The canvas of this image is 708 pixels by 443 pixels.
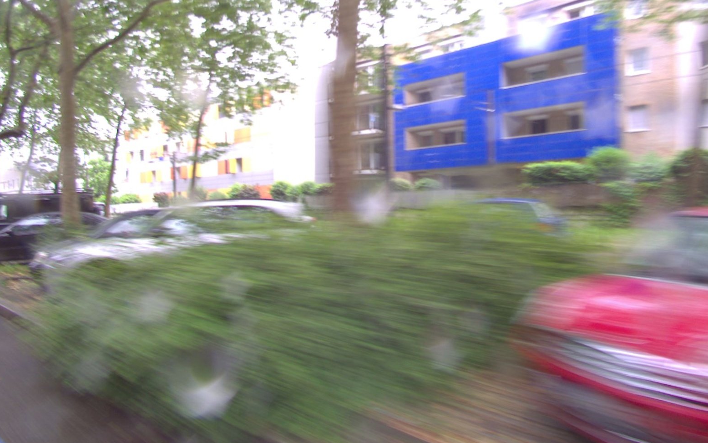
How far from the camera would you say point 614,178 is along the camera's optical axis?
19.8m

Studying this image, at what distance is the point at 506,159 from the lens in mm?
25515

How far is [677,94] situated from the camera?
863 inches

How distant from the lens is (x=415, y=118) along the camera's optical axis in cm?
2912

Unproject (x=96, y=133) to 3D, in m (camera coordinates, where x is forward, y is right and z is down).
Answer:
(37.63, -21.85, -7.27)

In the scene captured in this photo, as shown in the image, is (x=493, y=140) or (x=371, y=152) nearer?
(x=493, y=140)

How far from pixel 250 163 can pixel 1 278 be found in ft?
110

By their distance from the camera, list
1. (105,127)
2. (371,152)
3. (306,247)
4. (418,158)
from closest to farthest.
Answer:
(306,247), (418,158), (371,152), (105,127)

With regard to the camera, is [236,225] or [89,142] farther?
[89,142]

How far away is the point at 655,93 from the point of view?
22.4m

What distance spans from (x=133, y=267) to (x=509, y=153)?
23.0 metres

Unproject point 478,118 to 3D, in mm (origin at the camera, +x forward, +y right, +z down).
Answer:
(26450, 7240, -5854)

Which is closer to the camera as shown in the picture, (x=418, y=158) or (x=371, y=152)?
(x=418, y=158)

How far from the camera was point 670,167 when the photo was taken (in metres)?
18.3

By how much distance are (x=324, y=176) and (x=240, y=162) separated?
13.8m

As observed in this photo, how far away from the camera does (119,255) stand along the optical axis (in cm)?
510

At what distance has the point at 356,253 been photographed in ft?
13.1

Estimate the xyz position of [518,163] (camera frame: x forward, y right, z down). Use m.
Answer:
(25.30, 9.09, -3.12)

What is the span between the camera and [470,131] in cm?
2682

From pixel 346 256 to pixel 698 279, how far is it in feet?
8.46

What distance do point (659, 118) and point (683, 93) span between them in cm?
181

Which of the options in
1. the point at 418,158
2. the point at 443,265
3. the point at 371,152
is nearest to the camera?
the point at 443,265

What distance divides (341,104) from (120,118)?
3157 cm
